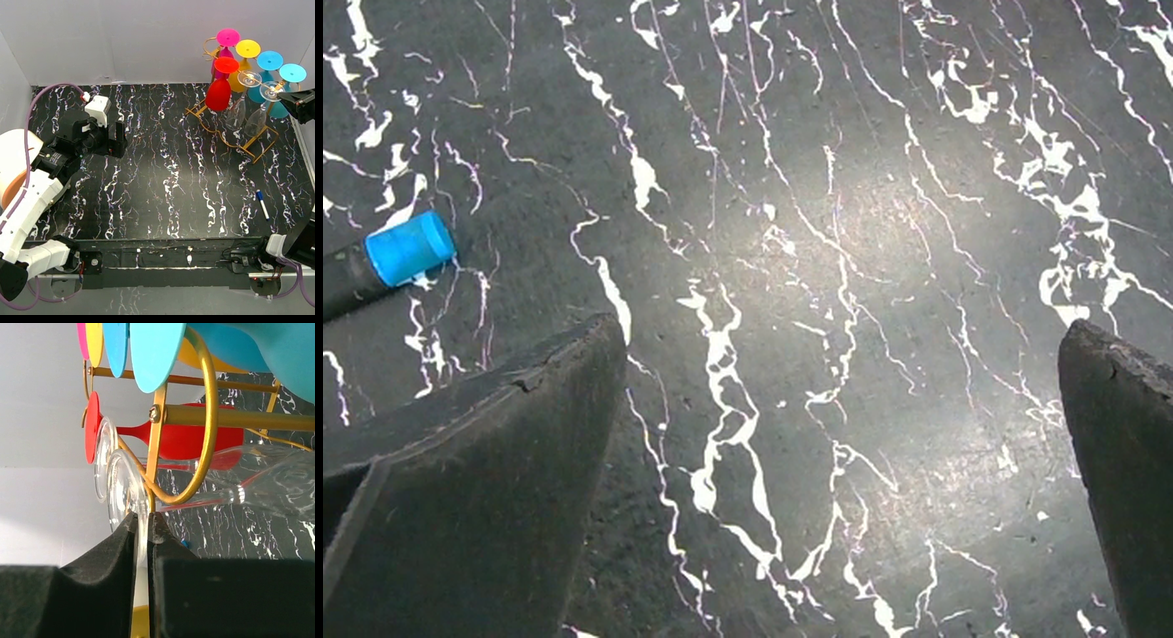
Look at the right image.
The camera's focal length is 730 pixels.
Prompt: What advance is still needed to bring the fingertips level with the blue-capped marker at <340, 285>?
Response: 11.9 centimetres

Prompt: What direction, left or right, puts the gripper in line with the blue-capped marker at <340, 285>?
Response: left

